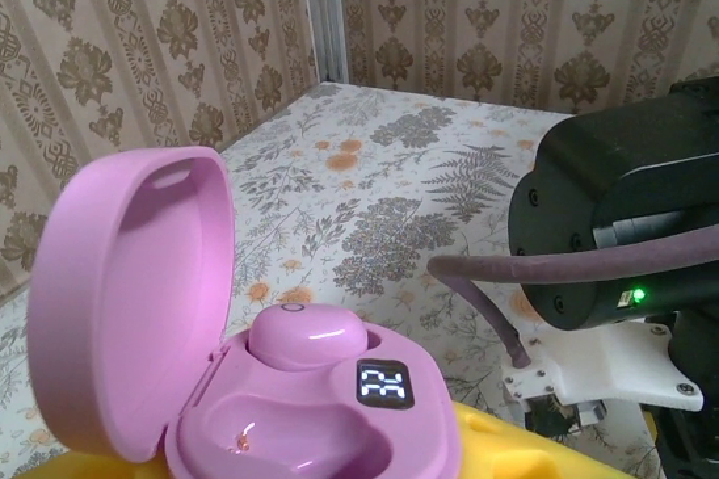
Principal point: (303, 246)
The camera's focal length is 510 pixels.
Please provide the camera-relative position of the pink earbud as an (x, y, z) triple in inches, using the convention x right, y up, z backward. (-0.1, -0.6, -3.3)
